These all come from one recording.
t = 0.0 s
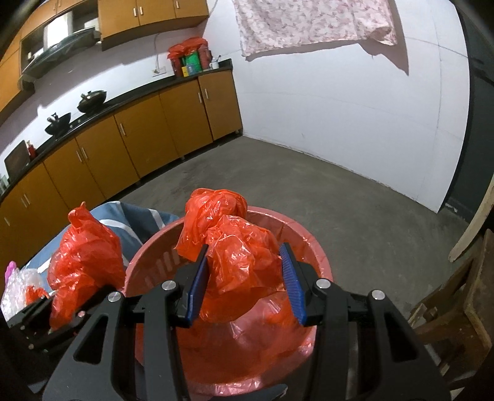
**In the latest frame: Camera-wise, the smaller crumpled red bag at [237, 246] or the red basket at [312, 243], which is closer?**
The smaller crumpled red bag

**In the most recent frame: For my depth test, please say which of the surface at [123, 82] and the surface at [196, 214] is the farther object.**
The surface at [123, 82]

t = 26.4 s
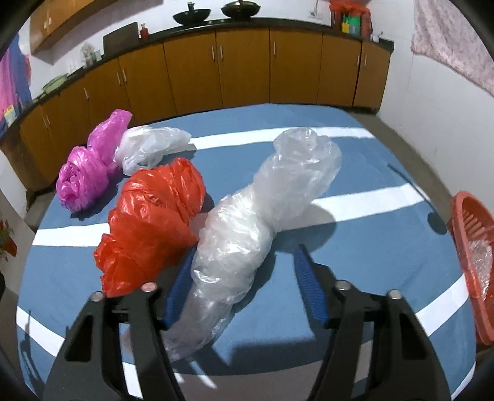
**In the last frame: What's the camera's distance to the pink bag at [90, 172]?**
15.2 cm

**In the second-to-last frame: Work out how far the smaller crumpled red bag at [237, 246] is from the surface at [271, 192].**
105.4 cm

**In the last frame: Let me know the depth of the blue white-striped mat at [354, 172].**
18.7 cm

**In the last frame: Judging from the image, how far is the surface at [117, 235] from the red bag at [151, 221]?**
2.4 cm

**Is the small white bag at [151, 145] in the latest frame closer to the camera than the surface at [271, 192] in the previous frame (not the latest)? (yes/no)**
Yes

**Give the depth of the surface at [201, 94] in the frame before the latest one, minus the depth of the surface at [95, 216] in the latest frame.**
133.5 cm

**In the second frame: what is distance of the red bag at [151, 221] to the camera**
9.2 cm

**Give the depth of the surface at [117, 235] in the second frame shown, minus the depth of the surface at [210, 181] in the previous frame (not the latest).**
-128.9 cm

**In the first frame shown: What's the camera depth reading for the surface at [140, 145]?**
138.4 cm

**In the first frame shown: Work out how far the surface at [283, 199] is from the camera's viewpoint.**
107.2 cm

